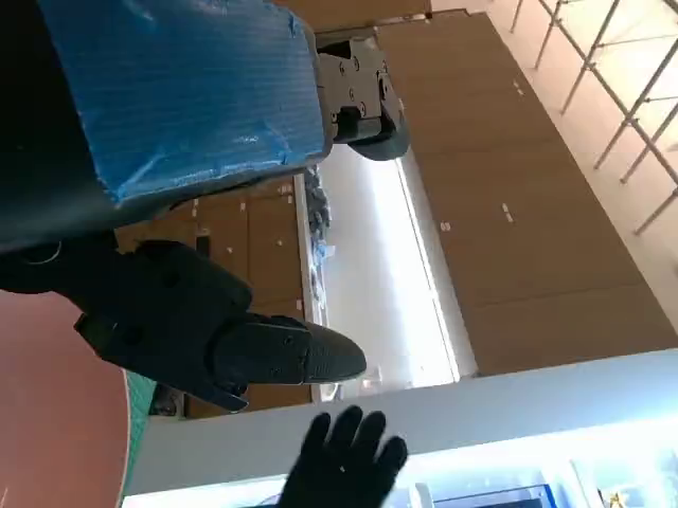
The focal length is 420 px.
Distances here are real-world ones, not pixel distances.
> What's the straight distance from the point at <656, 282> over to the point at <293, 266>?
~180 centimeters.
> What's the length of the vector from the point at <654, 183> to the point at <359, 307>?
~184 centimeters.
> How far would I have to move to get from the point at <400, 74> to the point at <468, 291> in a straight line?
~153 centimeters.
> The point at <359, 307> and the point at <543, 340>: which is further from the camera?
The point at <359, 307>.
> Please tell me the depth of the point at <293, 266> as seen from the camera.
~207 centimeters.
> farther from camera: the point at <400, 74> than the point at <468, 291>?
Yes.
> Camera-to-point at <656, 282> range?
~204 centimeters.
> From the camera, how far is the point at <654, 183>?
~234 centimeters.
